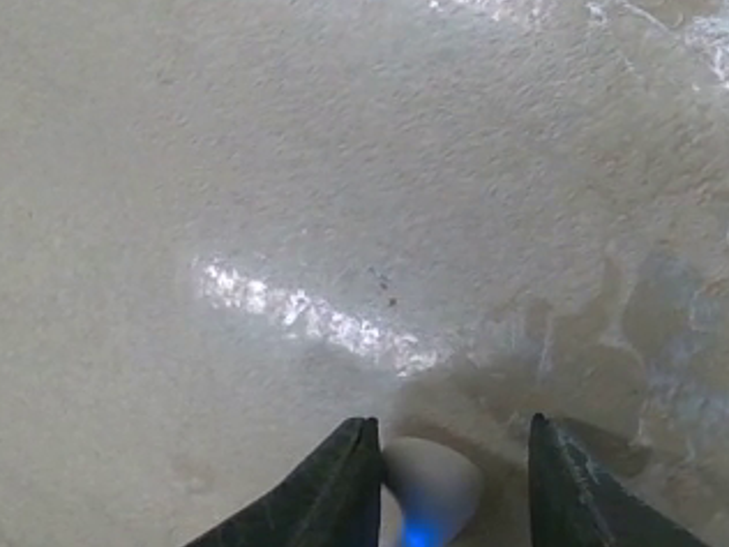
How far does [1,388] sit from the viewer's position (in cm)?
18.7

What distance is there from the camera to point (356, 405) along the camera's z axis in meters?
0.160

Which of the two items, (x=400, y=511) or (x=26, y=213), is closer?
(x=400, y=511)

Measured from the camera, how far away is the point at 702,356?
138 millimetres

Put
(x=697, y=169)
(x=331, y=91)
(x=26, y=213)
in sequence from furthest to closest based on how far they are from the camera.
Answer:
(x=26, y=213) > (x=331, y=91) > (x=697, y=169)

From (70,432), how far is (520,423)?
0.090 m

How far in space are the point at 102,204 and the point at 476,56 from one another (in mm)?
75

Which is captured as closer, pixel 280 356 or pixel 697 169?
pixel 697 169

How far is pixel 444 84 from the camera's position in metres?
0.149

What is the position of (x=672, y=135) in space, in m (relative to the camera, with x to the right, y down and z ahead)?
(0.047, -0.021, 0.137)

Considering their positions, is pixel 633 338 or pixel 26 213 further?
pixel 26 213

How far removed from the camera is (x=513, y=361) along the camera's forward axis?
0.490ft

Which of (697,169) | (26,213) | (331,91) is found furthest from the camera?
(26,213)

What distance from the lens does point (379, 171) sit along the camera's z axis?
154 millimetres

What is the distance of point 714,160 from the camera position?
135 millimetres

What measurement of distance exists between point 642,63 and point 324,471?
7.8cm

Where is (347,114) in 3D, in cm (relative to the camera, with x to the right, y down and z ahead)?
(-0.3, -2.7, 15.6)

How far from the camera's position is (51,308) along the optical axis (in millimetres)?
181

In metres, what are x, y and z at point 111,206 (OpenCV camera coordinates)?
(-0.046, -0.012, 0.174)

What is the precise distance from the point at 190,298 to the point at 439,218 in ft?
0.163

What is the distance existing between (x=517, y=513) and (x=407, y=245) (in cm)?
4.9

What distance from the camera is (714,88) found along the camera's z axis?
0.440ft
